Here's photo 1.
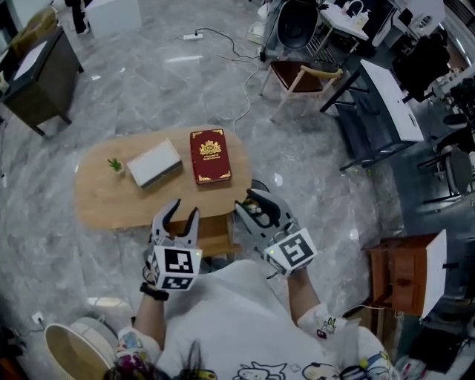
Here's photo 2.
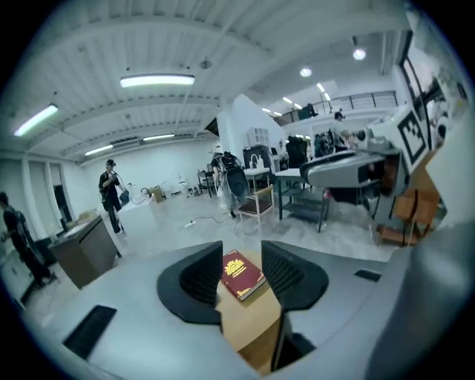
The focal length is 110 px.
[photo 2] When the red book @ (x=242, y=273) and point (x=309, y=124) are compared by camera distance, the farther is point (x=309, y=124).
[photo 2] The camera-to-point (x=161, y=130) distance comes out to 3.27 meters.
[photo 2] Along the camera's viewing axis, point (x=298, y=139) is 2.36 meters out.
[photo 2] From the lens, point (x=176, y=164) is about 4.83 meters away.
